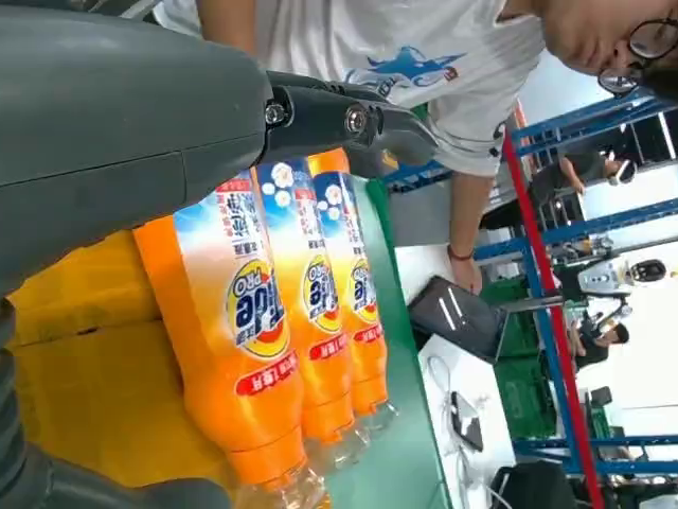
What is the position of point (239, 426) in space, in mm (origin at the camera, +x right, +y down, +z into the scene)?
(-60, 104, 271)

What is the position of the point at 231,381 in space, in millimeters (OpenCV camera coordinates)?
(-64, 76, 268)

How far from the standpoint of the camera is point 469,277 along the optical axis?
1.055 metres

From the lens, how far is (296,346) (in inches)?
13.25

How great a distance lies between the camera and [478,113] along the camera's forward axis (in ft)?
2.760

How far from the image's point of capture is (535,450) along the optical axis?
2266mm

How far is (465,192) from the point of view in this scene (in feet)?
3.211

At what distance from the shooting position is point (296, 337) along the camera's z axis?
1.104ft

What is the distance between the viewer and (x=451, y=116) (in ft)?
2.836

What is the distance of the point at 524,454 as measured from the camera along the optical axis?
2.256 m

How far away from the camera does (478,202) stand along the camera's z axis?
987 millimetres
